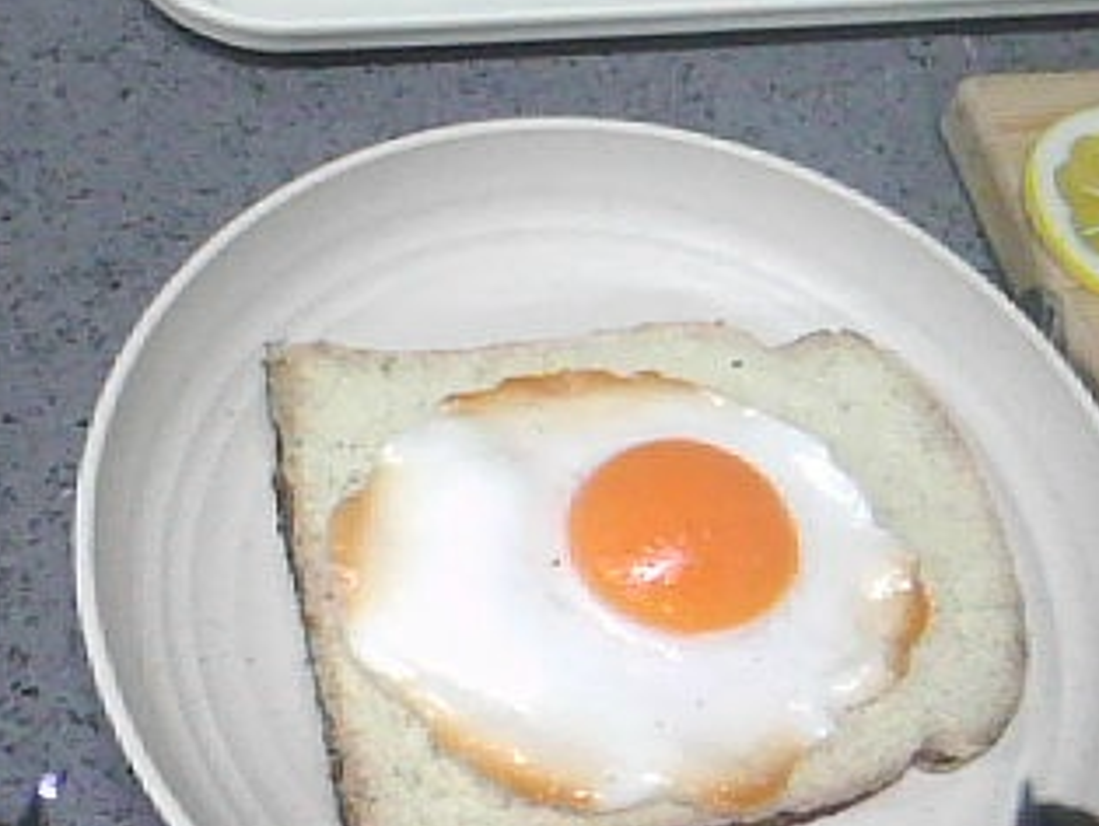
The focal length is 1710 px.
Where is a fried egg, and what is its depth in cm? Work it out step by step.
Location: (628, 586)
Edges: (442, 405), (796, 759)
Span in pixels = √((796 - 442)² + (759 - 405)²) = 501 px
Actual span ≈ 8.9 cm
Depth = focal length · actual span / span in pixels = 1710 · 8.9 / 501 = 30.4 cm
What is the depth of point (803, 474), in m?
0.319
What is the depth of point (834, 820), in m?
0.309
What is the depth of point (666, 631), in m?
0.296
